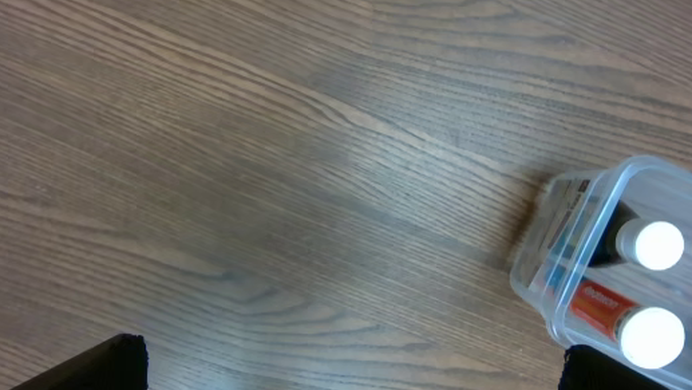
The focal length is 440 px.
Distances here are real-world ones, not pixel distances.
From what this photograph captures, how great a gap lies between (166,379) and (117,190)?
16.2cm

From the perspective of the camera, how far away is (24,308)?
1.153ft

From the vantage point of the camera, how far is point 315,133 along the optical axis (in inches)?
13.91

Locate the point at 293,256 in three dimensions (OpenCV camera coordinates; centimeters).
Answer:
(-4.3, 5.1, 35.9)

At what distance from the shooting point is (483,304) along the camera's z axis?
0.370 m

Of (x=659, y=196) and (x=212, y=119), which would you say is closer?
(x=212, y=119)

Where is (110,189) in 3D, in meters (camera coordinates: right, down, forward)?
(-0.188, -0.004, 0.349)

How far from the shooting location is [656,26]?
361 mm

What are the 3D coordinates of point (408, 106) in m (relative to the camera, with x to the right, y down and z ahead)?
(0.051, -0.072, 0.355)

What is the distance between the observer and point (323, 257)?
0.360 m

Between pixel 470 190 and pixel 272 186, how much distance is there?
16.4cm

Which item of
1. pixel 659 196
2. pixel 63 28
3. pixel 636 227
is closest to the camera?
pixel 636 227

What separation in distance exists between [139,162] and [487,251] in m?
0.294

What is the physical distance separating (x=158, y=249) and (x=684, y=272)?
1.488ft

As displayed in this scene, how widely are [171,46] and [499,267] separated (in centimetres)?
32.2

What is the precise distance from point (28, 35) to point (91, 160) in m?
0.105

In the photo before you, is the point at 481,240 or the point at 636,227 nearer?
the point at 636,227

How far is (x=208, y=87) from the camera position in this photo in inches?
13.67

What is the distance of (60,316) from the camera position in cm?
35.3

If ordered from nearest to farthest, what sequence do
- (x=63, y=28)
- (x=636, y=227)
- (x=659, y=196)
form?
(x=636, y=227) < (x=63, y=28) < (x=659, y=196)

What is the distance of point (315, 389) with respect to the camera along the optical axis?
0.368 metres

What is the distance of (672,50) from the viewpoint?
1.190 feet
